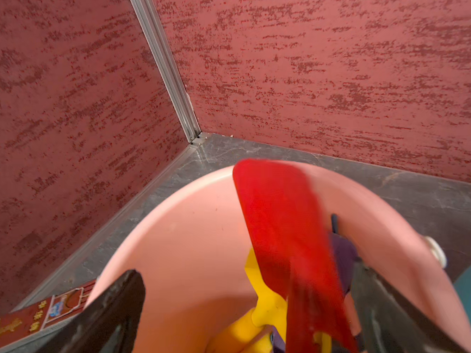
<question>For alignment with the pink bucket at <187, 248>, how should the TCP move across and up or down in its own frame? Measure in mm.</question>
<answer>left by 56 millimeters, down by 92 millimeters</answer>
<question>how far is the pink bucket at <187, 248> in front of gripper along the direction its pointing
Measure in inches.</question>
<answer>approx. 3.9 inches</answer>
